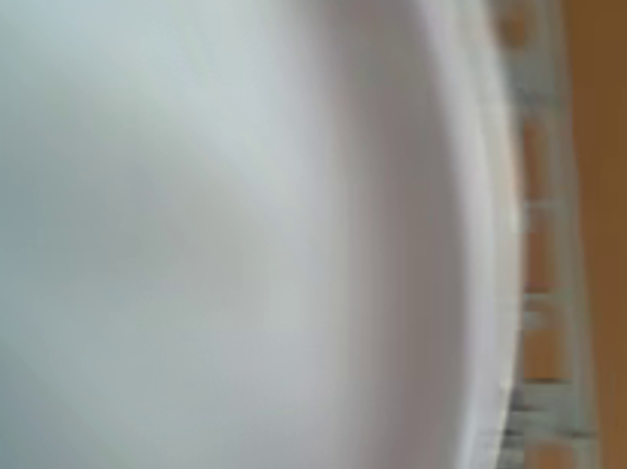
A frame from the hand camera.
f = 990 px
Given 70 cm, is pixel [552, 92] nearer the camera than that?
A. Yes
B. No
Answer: A
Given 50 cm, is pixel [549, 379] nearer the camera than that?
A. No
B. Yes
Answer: A
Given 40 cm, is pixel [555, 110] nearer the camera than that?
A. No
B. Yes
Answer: A
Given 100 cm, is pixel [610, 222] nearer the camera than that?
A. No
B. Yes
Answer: B
